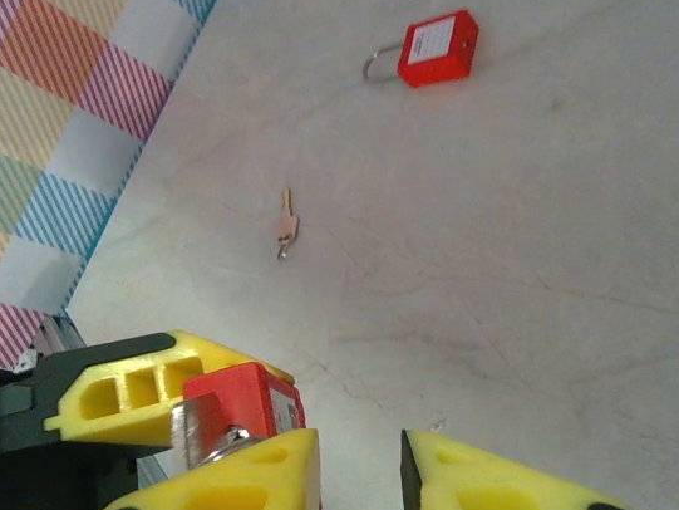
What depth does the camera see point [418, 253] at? 11.8 inches
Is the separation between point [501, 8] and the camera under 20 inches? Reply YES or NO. YES
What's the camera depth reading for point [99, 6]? 23.0 inches
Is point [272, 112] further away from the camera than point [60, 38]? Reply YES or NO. NO
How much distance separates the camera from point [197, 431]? 4.5 inches
